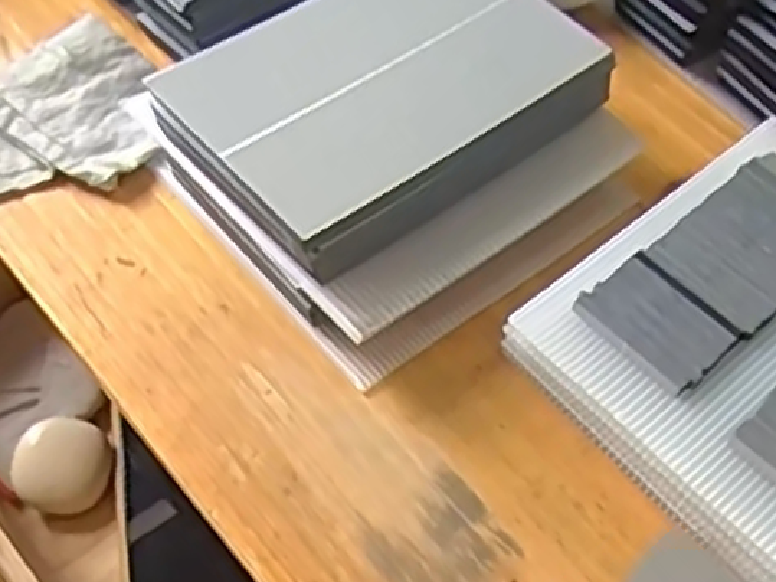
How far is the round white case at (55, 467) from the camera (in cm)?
51.6
